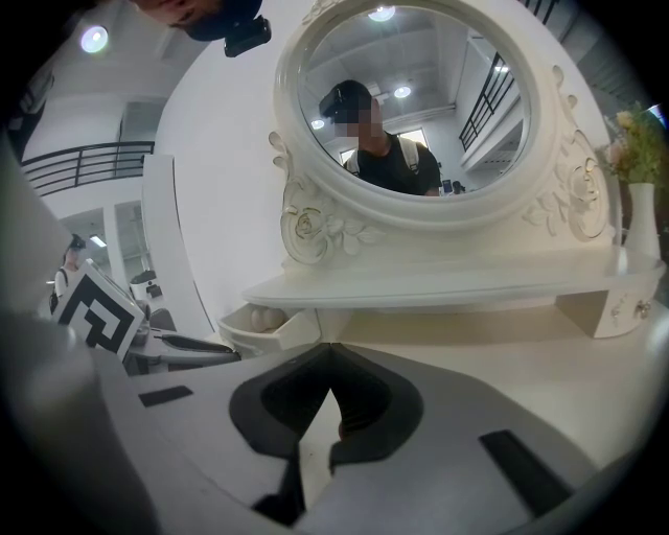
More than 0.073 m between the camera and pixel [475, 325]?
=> yes
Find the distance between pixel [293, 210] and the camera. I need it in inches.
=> about 12.3 in
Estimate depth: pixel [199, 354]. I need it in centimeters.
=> about 11.8 cm
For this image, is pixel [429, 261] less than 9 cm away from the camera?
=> no
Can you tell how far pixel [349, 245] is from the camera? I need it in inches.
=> about 11.0 in
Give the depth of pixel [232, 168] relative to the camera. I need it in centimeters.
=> about 42.4 cm
